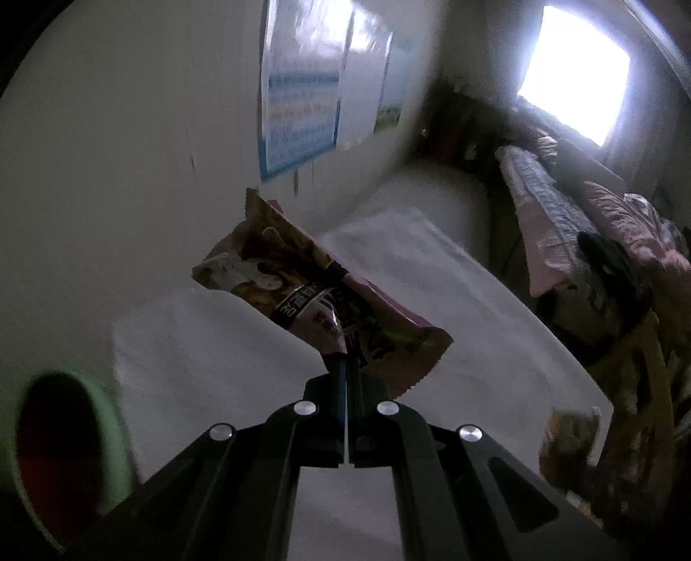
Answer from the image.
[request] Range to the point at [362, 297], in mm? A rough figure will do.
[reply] 130 mm
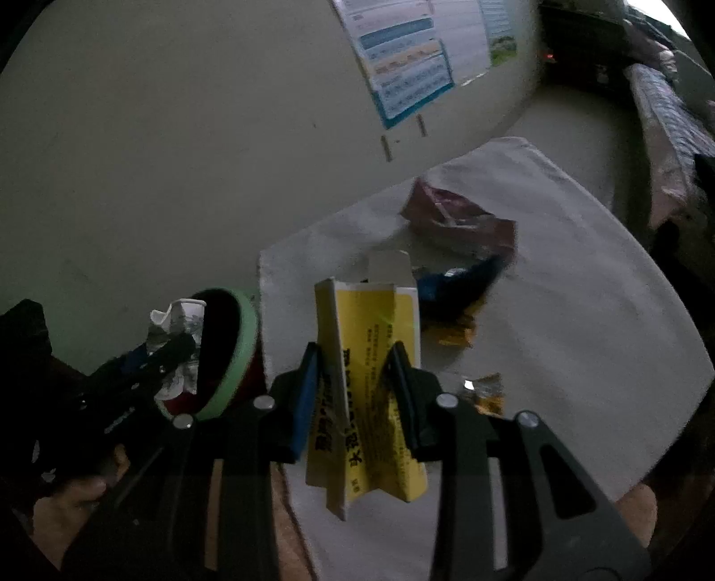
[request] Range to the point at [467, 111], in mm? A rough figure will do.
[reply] 866 mm
